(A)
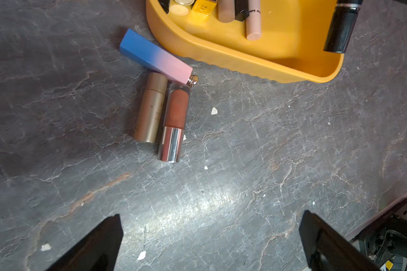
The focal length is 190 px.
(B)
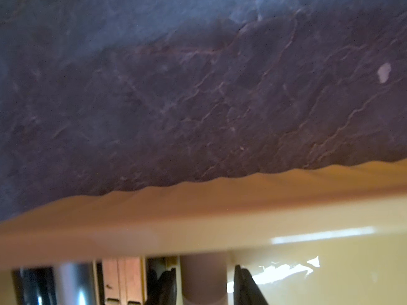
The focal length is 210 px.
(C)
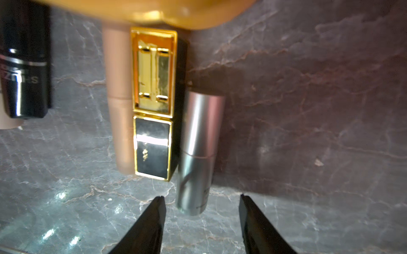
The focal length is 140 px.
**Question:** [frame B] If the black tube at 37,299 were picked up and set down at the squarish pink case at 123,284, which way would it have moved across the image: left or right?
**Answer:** right

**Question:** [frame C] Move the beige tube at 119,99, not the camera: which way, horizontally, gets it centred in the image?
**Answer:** right

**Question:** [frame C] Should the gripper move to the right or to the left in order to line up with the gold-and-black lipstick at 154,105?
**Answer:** left

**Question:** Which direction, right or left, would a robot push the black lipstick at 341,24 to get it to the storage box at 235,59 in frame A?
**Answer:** left

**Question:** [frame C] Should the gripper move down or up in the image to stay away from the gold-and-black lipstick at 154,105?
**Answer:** down

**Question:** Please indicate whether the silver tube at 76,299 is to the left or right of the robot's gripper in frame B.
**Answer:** left

